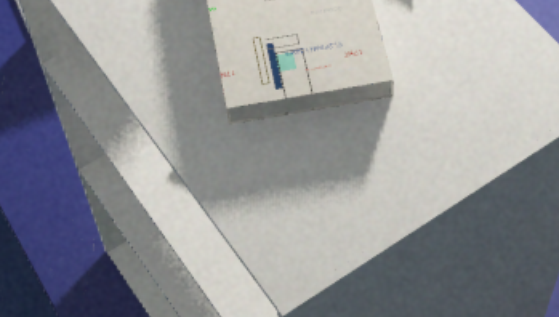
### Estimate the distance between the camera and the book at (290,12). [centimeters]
103.9

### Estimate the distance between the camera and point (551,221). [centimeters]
114.9

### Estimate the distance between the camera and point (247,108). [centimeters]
100.5

